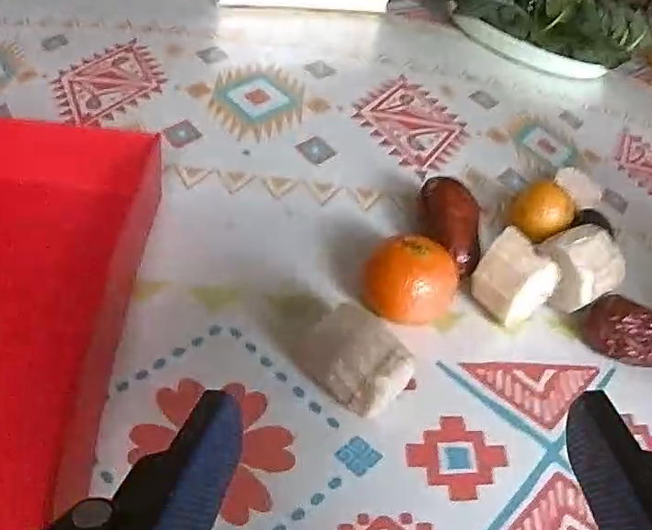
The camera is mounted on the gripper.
- What is the depth value of pixel 60,19? In centimeters, please.
- 34.6 cm.
- Taking depth into account, what's the distance between pixel 564,165 and pixel 418,81? In centimeters, please.
- 11.3 cm.
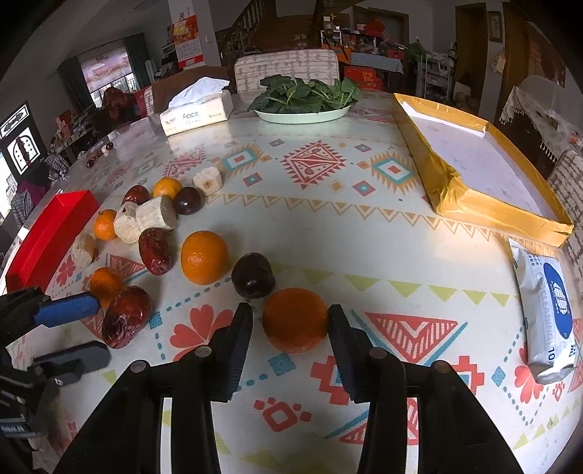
- What is the depth value of pixel 377,144? In centimeters, please.
- 25.4 cm.
- Taking depth into account, what's the distance between pixel 140,122 and pixel 236,418? In centimeters, please.
- 92.7 cm.
